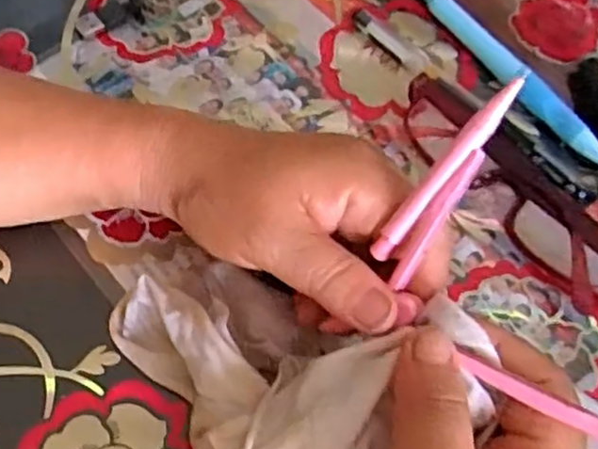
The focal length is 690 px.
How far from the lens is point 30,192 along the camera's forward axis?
0.274m

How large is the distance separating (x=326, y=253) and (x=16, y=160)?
0.130 metres

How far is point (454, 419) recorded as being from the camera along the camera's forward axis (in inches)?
8.40

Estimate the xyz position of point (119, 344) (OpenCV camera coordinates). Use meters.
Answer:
(-0.078, 0.052, 0.286)

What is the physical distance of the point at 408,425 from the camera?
0.214 m

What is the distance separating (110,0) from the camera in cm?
37.4

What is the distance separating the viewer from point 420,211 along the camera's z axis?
24.3 cm

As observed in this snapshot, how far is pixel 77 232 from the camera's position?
311mm

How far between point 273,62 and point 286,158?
137mm

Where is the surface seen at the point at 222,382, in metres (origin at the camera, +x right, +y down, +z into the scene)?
(-0.029, 0.061, 0.258)

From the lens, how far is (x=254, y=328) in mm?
290

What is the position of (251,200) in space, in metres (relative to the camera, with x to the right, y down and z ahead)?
(-0.018, -0.008, 0.249)

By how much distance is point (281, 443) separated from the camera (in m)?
0.228

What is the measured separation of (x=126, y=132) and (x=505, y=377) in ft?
0.524

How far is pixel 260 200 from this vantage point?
24.8 cm

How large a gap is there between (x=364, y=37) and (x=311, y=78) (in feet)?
0.124

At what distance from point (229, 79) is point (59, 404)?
18.7 centimetres
